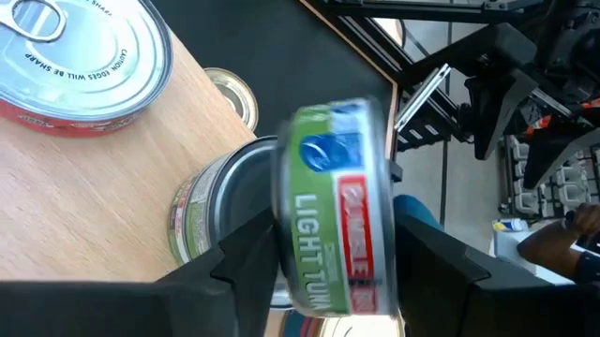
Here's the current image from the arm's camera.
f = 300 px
Find the gripper displacement, left-right and up-down in the camera view, that aligns it with the red-labelled tin at (74, 56). No need to be exact. Reply in plain English.
5 inches to the left and 2 inches up to line up with the red-labelled tin at (74, 56).
distance gripper fingertips→the green-labelled tin at (192, 220)? No need to be exact. Tell me briefly.
It's 3 inches.
Tell me how much farther the gripper must advance to line up with the red-labelled tin at (74, 56). No need to be exact. Tell me briefly.
Still 2 inches.
